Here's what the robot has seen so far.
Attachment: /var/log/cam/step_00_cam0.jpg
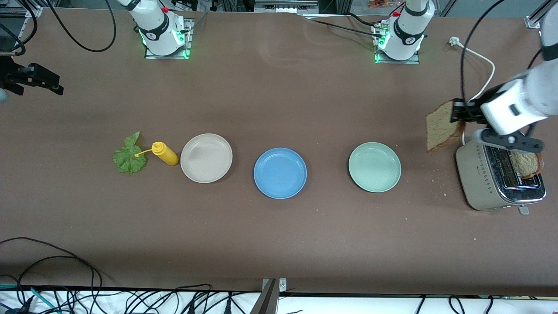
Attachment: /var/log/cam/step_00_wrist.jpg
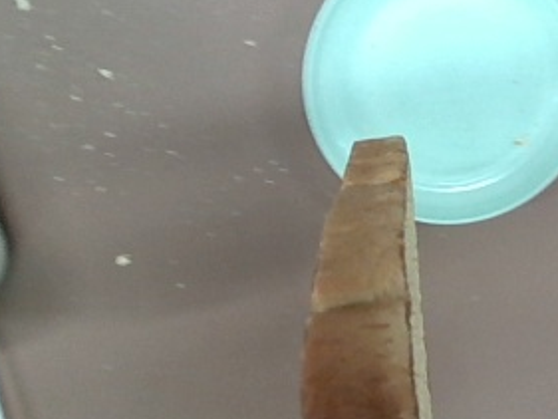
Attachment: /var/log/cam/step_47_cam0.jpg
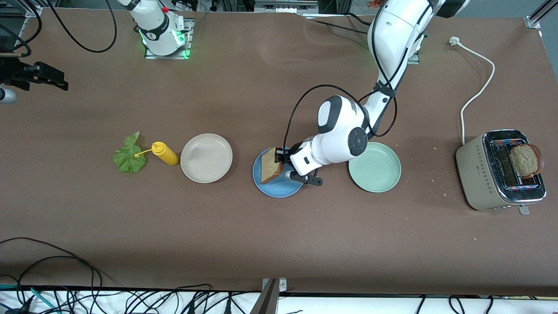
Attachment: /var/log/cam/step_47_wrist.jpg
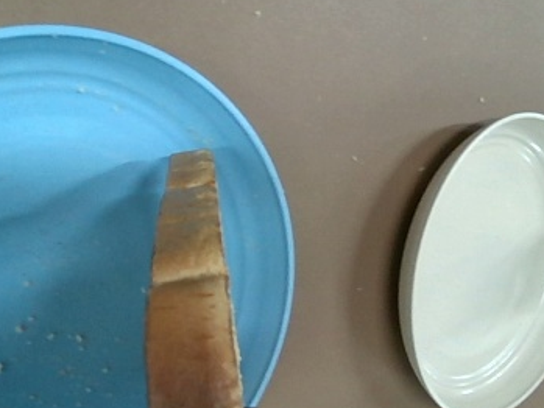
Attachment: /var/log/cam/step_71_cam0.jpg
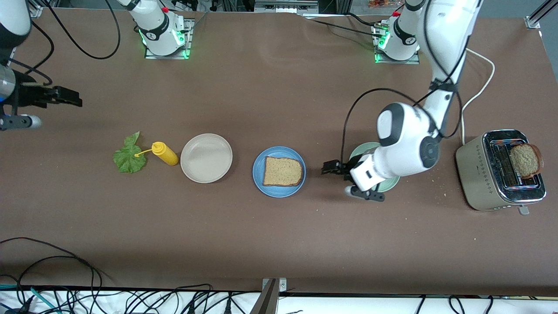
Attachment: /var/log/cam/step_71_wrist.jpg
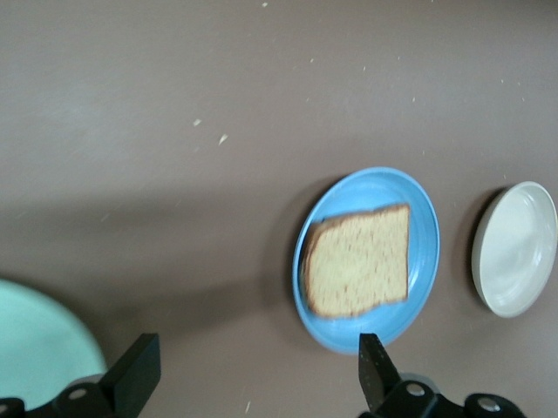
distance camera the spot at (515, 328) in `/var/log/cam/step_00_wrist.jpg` 58.7 centimeters.
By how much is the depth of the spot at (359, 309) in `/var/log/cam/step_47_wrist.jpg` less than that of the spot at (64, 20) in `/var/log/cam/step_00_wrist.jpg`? 18.4 centimeters.
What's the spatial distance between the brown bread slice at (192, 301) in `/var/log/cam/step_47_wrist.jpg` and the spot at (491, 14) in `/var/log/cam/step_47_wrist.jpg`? 34.2 centimeters.
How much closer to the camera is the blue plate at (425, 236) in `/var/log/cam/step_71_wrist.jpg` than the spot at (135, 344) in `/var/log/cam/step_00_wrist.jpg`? 20.8 centimeters.
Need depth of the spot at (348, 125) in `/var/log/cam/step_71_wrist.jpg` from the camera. 35.4 centimeters.
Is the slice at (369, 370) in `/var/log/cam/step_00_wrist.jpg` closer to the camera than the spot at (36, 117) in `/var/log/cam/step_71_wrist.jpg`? Yep.
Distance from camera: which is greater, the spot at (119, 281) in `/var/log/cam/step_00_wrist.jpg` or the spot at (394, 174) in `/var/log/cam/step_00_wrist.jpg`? The spot at (119, 281) in `/var/log/cam/step_00_wrist.jpg`.
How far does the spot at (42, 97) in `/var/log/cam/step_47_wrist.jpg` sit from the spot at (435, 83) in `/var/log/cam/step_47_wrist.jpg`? 23.4 centimeters.
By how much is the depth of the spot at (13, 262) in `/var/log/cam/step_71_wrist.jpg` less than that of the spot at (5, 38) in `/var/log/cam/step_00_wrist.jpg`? 30.8 centimeters.
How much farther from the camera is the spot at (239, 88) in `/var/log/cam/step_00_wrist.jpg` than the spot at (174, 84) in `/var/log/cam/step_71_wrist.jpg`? 27.1 centimeters.
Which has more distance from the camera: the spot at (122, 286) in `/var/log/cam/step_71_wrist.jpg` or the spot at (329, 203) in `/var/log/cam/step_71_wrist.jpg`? The spot at (329, 203) in `/var/log/cam/step_71_wrist.jpg`.
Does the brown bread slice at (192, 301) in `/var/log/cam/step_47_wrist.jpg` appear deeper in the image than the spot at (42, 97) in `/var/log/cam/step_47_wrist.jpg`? Nope.
